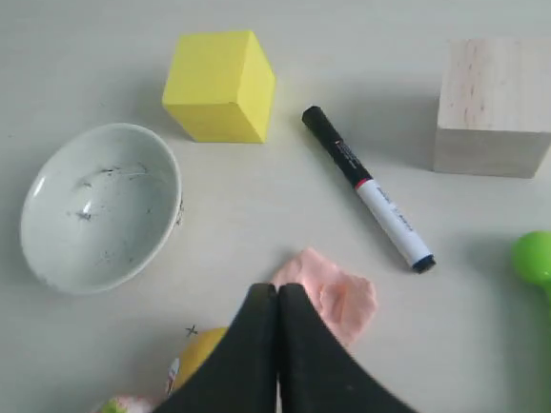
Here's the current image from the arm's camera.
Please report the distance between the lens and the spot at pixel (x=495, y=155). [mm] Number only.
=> 288
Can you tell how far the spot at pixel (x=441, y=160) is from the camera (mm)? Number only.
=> 308
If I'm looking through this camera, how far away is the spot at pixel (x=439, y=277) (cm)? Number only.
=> 30.3
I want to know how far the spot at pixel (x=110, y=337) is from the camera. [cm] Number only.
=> 35.4
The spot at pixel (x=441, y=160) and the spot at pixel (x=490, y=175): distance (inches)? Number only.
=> 1.4
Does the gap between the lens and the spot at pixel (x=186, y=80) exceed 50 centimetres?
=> No.
